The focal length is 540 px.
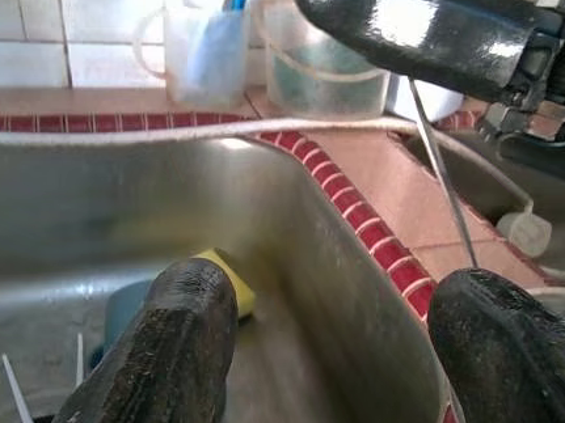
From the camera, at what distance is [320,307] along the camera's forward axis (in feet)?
1.204

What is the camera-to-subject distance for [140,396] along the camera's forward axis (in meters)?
0.062

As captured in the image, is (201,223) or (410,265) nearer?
(410,265)

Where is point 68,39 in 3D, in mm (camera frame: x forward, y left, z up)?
(436, 171, 137)

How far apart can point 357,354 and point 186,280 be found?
246 mm

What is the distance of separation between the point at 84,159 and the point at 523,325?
0.371m

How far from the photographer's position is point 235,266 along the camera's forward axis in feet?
1.502

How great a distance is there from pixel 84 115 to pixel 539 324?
39.1 centimetres

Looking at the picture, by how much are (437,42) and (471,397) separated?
0.109 metres

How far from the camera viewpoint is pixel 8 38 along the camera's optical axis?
0.423 metres

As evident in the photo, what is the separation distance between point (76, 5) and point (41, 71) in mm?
60

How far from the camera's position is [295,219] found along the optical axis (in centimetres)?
39.7

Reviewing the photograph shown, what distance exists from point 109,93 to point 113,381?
1.389 feet

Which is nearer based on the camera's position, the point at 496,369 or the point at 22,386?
the point at 496,369

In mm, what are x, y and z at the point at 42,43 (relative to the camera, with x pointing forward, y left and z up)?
(432, 190, 133)

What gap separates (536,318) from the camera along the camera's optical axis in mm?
75

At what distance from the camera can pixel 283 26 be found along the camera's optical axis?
1.268 ft

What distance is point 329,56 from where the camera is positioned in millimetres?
389

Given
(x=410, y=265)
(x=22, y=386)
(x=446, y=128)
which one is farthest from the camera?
(x=446, y=128)

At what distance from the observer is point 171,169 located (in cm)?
41.8

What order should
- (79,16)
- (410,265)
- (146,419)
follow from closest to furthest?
(146,419), (410,265), (79,16)

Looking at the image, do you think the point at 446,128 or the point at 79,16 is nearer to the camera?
the point at 79,16

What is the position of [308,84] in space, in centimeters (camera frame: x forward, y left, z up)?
(39.8, -2.0, 9.4)
